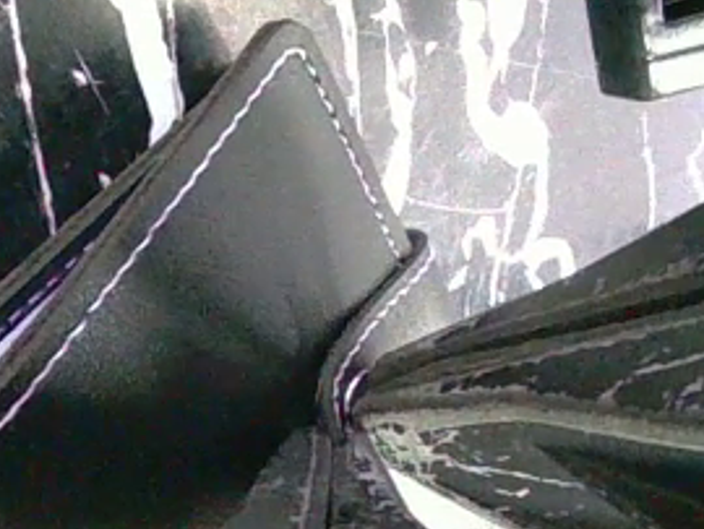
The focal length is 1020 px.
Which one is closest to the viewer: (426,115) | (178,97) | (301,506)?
(301,506)

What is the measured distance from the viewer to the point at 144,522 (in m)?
0.12

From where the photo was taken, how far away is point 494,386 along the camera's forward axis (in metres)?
0.12

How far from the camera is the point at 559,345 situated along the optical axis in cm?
11.5

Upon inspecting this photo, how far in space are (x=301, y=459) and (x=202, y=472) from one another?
0.01 metres

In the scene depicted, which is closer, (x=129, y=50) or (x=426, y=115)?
(x=129, y=50)

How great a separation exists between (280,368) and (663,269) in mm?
53

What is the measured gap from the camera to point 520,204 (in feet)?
0.69

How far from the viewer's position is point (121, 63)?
12.2cm

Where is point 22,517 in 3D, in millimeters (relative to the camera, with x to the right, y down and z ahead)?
(-36, 28, 109)

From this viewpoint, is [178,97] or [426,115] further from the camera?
[426,115]

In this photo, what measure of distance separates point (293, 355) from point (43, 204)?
0.130ft

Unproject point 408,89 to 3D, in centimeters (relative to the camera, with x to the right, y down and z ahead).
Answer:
(0.9, -2.8, 16.9)

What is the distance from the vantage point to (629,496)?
0.11 meters

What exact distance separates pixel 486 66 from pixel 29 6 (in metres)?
0.10

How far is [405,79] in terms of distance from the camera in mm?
167

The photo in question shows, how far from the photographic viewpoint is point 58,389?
108 millimetres

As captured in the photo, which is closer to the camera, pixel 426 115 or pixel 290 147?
pixel 290 147

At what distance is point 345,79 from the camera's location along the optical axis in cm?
15.5

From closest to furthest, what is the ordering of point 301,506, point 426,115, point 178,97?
point 301,506 < point 178,97 < point 426,115

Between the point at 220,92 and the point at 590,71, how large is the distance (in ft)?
0.39

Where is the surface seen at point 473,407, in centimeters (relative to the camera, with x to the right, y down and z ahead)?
(1.4, 1.7, 11.9)

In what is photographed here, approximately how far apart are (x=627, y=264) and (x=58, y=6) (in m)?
0.07
